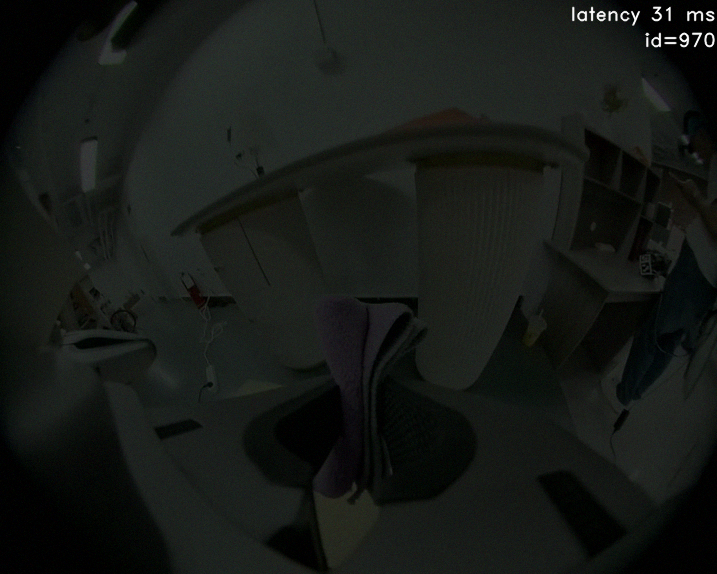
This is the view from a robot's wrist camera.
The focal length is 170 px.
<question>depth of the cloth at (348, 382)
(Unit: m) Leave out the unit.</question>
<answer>0.088</answer>
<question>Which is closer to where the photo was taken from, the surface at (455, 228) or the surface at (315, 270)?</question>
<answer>surface at (455, 228)</answer>
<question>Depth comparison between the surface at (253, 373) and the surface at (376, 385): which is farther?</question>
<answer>surface at (253, 373)</answer>
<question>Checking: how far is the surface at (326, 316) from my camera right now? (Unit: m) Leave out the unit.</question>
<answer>0.096</answer>
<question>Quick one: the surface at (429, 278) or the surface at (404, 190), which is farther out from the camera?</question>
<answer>surface at (404, 190)</answer>
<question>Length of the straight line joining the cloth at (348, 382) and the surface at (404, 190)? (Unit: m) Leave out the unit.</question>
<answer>0.759</answer>
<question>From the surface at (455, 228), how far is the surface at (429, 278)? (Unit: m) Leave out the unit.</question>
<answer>0.144</answer>
